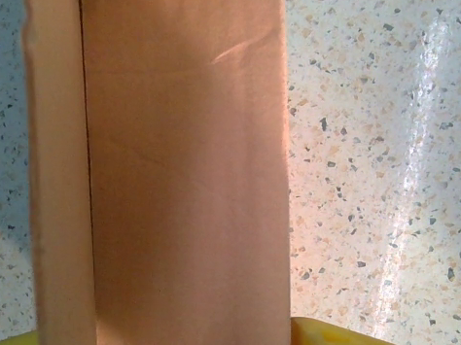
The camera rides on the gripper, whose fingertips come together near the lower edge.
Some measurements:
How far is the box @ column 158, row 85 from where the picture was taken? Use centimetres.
7
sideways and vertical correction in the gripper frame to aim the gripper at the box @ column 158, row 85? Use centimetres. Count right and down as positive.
[-1, -6]
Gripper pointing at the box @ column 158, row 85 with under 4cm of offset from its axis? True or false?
False.
